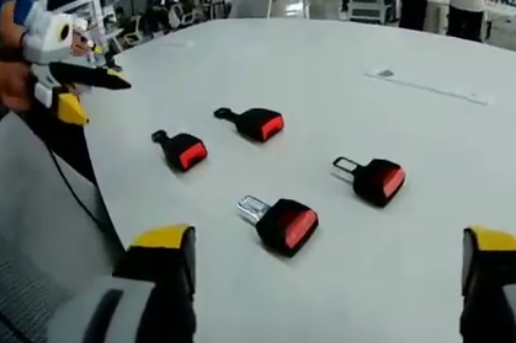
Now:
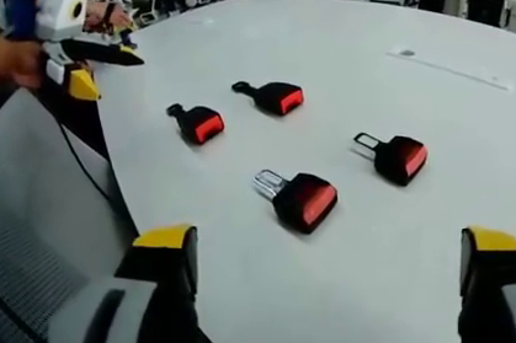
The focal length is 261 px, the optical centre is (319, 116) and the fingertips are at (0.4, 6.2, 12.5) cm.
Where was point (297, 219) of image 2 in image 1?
[280, 243]
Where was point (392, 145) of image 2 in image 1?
[370, 168]
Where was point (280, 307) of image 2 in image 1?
[266, 327]
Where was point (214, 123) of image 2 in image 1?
[198, 150]
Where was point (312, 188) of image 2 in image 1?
[293, 213]
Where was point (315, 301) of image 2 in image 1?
[301, 320]
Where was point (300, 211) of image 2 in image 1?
[282, 235]
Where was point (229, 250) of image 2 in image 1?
[216, 273]
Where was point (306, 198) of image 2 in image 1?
[287, 222]
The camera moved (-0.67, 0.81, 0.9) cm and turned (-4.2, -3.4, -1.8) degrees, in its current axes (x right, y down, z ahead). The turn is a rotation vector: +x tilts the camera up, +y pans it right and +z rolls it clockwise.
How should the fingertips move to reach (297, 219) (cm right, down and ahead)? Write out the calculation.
Same point in image 1: (280, 243)
Lens distortion: too large to triangulate
Estimated depth ≈ 21.7 cm
Right of the camera ≈ -1.9 cm
Down from the camera ≈ 9.1 cm
From the fingertips = (right, down, depth) − fingertips = (-1.9, 9.1, 21.7) − (0.4, 6.2, 12.5) = (-2.3, 2.9, 9.2) cm
Between the fingers? no
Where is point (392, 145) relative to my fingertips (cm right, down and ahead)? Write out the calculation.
Same point in image 1: (370, 168)
Lens distortion: small
With the camera's turn undone = (370, 168) rotated by (4.2, 3.4, 1.8) degrees = (384, 151)
Disparity in x = 384 − 392 = -8 px, too small to triangulate
Estimated depth ≈ 27.9 cm
Right of the camera ≈ 8.1 cm
Down from the camera ≈ 3.2 cm
From the fingertips = (right, down, depth) − fingertips = (8.1, 3.2, 27.9) − (0.4, 6.2, 12.5) = (7.7, -3.0, 15.4) cm
Between the fingers? no
